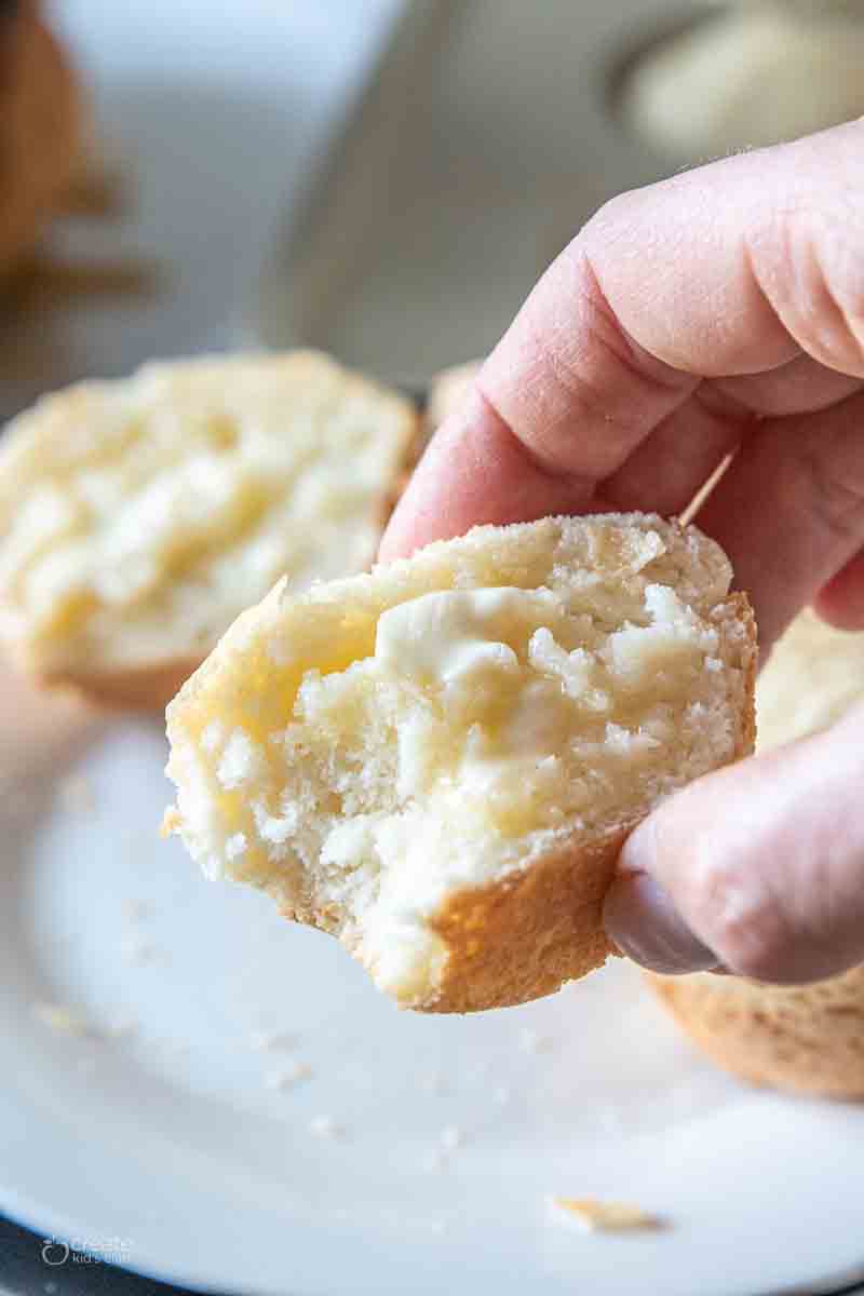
Please estimate how far the spot at pixel (x=67, y=704) lies from the bread crumb located at (x=604, y=1214). Give it in cm. Round it.

12 cm.

What is the distance between the spot at pixel (x=353, y=894) and the spot at pixel (x=777, y=507), measured point to point, in cm? Round it.

7 cm.

Depth difference? the spot at pixel (x=67, y=704) vs. the bread crumb located at (x=604, y=1214). Give it in cm. Round it.

8 cm.

Give me the range from the camera to the spot at pixel (x=242, y=753). Give it in cm. Round it.

22 cm.

From where this photo was taken, how far away is the spot at pixel (x=777, y=507), in cm? Round it.

26 cm.

Depth reading at the spot at pixel (x=353, y=894), in cm? Round it.

22 cm.

